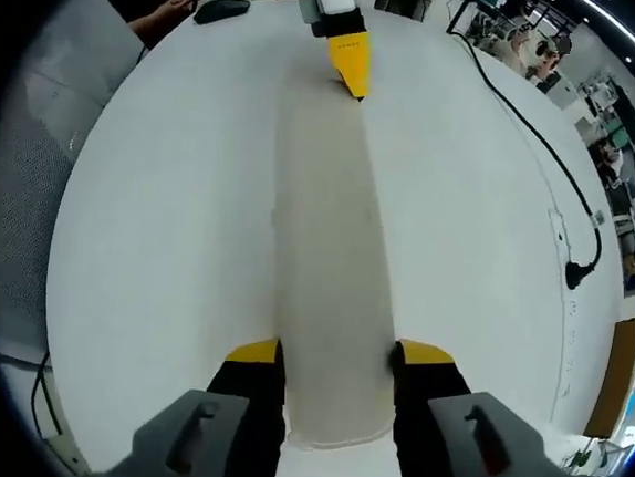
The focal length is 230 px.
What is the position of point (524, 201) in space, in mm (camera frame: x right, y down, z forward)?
(228, -41, 181)

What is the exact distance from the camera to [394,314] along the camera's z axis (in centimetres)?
13.6

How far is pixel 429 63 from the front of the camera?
0.24 m

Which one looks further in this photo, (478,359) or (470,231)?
(470,231)

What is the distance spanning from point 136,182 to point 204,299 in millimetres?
115

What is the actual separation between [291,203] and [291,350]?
0.271 ft

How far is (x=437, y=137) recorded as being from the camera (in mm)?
186

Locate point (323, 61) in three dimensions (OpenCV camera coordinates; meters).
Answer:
(0.003, -0.194, 0.203)

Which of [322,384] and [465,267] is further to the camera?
[465,267]

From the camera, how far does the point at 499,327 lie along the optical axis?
13.9 cm

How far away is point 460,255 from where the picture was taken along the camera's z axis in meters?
0.15

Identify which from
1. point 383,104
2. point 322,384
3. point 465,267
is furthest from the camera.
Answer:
point 383,104

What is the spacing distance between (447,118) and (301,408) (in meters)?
0.28

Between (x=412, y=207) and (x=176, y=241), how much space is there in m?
0.17

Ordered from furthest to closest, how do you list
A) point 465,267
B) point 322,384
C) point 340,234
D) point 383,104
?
point 383,104, point 465,267, point 340,234, point 322,384

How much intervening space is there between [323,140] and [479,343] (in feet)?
0.63

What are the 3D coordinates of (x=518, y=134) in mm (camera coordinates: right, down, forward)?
(289, -154, 221)

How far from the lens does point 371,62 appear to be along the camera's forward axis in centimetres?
21.3

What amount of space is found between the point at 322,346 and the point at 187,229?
0.11 meters

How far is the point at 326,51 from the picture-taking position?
0.21m

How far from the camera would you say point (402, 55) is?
0.756ft

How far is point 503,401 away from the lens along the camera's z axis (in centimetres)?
11.8

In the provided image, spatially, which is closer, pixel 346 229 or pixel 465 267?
pixel 346 229
